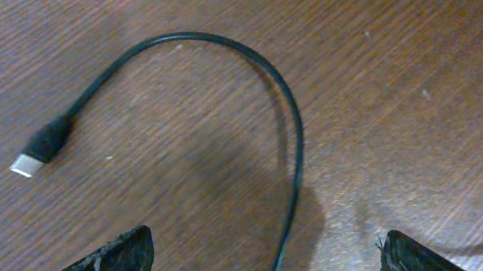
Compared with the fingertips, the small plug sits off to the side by one hundred six millimetres left.
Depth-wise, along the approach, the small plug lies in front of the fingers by forty-six millimetres.
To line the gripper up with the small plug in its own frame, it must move fifteen millimetres up.
